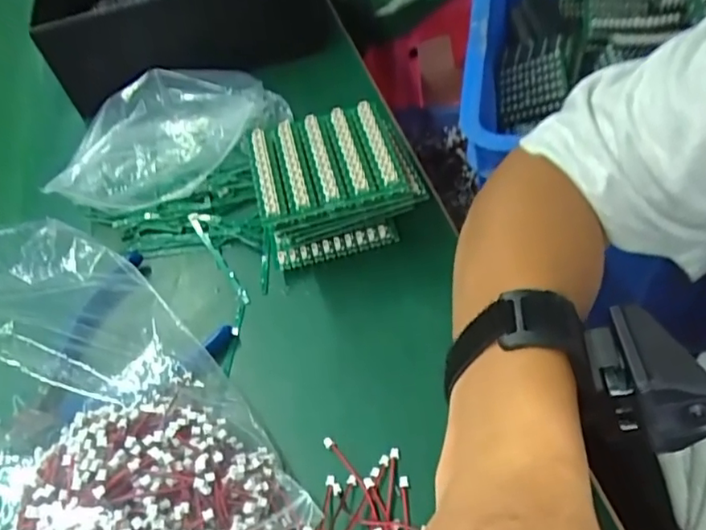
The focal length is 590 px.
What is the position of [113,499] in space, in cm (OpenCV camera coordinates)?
(-10.8, 10.6, 26.6)

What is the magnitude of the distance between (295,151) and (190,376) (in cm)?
15.2

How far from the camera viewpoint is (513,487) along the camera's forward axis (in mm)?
186

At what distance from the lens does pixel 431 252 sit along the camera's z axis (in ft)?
1.255

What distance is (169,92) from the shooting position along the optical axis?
0.442 meters

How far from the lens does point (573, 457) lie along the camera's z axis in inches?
7.58

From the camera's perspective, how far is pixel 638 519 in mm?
393

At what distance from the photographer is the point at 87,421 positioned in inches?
11.76

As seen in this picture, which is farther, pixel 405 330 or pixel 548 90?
pixel 548 90

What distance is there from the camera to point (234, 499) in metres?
0.283

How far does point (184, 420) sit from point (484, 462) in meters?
0.165

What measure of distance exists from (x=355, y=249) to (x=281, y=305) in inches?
2.36

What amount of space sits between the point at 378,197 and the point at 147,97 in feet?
0.693

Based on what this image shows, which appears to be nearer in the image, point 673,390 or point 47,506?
point 673,390

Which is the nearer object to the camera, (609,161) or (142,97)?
(609,161)

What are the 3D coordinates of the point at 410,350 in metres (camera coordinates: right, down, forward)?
(0.035, 0.053, 0.363)

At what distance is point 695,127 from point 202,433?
28.0 cm

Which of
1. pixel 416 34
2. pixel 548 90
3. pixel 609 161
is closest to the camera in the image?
pixel 609 161

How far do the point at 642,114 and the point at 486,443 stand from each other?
19.0 centimetres

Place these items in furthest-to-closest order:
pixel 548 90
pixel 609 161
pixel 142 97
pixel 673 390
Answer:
pixel 548 90 > pixel 142 97 > pixel 609 161 > pixel 673 390

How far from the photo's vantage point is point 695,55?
0.278 metres

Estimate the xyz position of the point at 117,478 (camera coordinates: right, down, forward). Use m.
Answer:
(-0.108, 0.098, 0.271)

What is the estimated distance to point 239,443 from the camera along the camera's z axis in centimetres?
31.0
